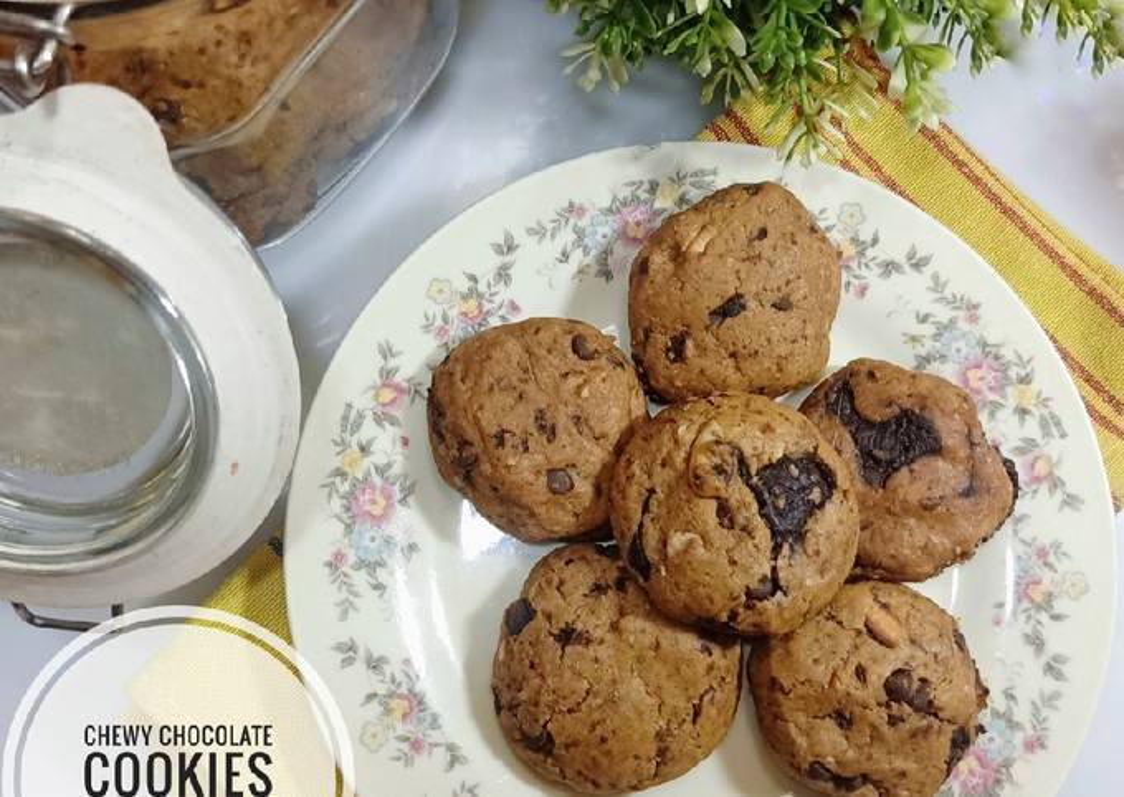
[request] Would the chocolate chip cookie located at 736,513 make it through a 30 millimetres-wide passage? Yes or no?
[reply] No.
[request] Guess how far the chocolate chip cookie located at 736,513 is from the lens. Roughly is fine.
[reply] The depth is 444 millimetres.
